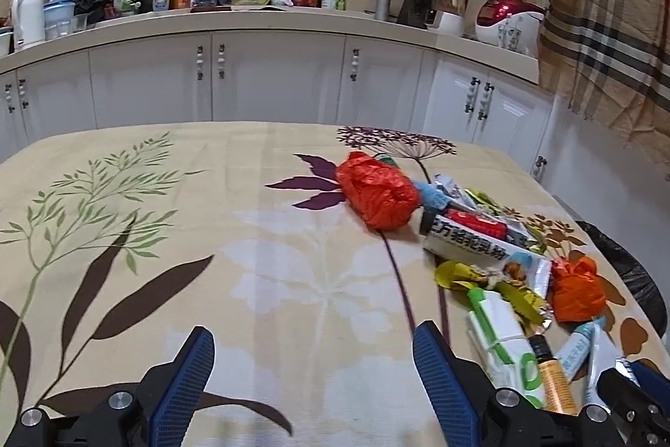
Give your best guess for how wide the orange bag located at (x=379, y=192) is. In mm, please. ~45 mm.
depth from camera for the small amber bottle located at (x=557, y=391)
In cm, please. ~12.7 cm.
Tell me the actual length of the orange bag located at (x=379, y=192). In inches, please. ~2.6 in.
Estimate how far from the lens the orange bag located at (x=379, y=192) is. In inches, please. ~9.5 in.
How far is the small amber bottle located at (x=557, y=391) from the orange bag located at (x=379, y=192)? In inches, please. ~7.0 in.
